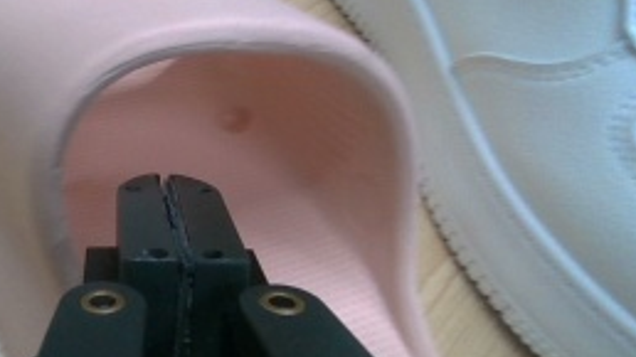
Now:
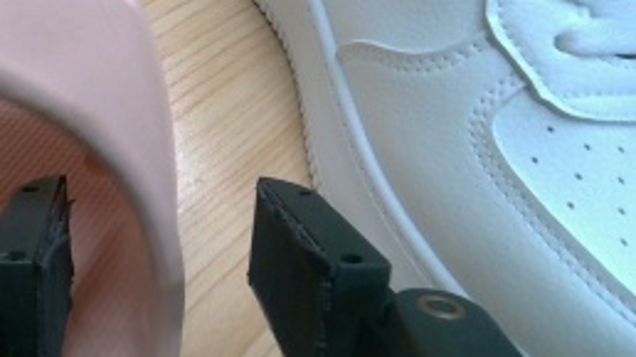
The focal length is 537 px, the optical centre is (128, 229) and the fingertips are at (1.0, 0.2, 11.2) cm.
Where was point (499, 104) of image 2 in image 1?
out of view
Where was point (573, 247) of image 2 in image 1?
out of view
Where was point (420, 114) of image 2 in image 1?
[551, 121]
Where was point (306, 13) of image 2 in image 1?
[415, 29]
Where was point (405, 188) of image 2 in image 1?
[534, 193]
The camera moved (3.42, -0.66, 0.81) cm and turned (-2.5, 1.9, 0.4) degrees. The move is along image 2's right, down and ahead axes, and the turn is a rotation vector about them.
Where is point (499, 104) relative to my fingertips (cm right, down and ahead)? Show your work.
In image 1: out of view, so can't triangulate
Depth ≈ 12.6 cm
Right of the camera = (x - centre x) * depth / focal length = (499 - 128) * 12.6 / 537 = 8.7 cm
Down from the camera = (y - centre y) * depth / focal length = (104 - 229) * 12.6 / 537 = -2.9 cm
Offset = (right, down, depth) - fingertips = (8.7, -2.9, 12.6) - (1.0, 0.2, 11.2) = (7.7, -3.1, 1.4) cm
Would the fingertips close on that exact spot? no
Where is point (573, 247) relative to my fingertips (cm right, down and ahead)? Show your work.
In image 1: out of view, so can't triangulate
Depth ≈ 11.8 cm
Right of the camera = (x - centre x) * depth / focal length = (573 - 128) * 11.8 / 537 = 9.8 cm
Down from the camera = (y - centre y) * depth / focal length = (247 - 229) * 11.8 / 537 = 0.4 cm
Offset = (right, down, depth) - fingertips = (9.8, 0.4, 11.8) - (1.0, 0.2, 11.2) = (8.8, 0.2, 0.6) cm
Would the fingertips close on that exact spot? no
